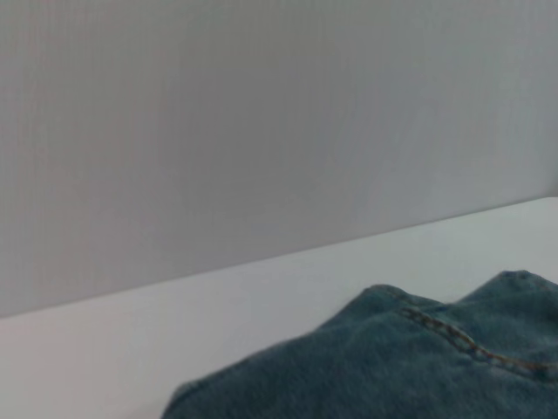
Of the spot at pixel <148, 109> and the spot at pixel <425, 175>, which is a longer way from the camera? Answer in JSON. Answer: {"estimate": "spot at pixel <425, 175>"}
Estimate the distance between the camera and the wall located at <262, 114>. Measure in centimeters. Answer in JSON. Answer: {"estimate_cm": 38.9}
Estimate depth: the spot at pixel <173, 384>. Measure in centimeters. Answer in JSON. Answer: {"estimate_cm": 28.6}
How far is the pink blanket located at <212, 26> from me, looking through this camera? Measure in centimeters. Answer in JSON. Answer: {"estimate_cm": null}
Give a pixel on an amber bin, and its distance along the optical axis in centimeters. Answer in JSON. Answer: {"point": null, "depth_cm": null}
